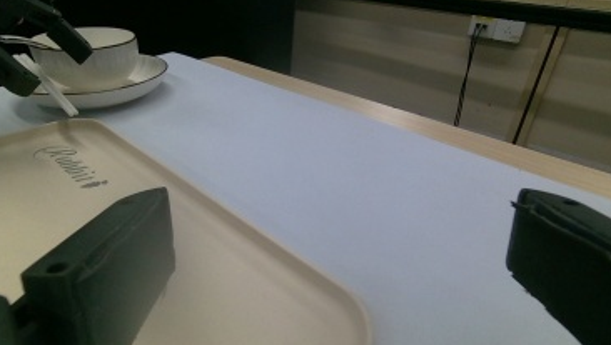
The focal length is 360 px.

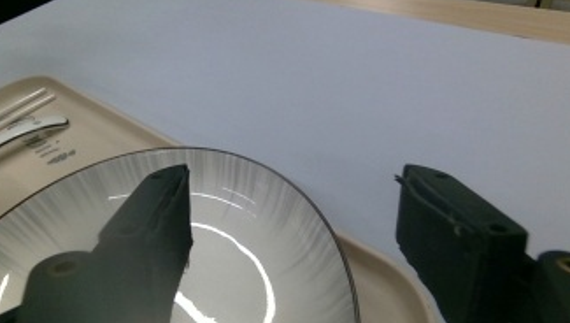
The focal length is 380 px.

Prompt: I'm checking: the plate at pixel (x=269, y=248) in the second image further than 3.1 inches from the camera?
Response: Yes.

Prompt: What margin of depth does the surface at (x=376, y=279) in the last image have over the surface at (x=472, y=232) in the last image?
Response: Something like 3.9 inches.

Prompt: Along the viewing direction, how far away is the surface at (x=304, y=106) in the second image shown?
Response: Somewhere near 10.8 inches.

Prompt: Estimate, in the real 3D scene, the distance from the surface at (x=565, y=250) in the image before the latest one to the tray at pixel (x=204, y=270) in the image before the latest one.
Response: My estimate is 7.7 inches.

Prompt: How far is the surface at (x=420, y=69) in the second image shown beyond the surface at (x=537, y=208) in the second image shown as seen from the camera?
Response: Depth difference is 3.8 inches.

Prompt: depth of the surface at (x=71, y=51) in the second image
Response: About 15.1 inches from the camera.

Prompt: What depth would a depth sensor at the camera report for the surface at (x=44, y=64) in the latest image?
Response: That's 14.7 inches.

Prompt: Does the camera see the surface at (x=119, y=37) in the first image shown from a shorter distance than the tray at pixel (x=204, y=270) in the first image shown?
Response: No.

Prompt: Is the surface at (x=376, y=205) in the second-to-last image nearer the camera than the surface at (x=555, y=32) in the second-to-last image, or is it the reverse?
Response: The surface at (x=376, y=205) in the second-to-last image is nearer.

